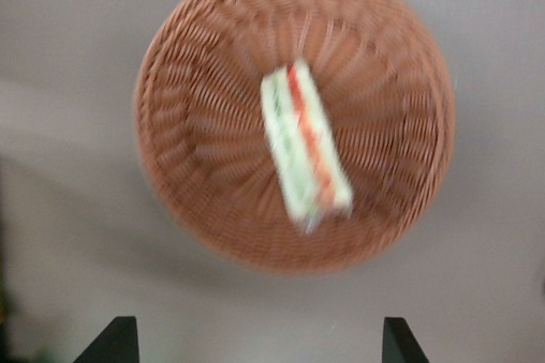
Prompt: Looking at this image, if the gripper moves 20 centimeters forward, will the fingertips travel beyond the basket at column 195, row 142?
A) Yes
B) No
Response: B

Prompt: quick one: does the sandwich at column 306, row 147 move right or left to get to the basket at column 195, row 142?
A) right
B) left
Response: B

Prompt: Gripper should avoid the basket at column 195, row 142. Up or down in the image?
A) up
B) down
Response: B

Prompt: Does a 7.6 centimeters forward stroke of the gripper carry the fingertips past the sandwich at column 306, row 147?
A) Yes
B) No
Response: B

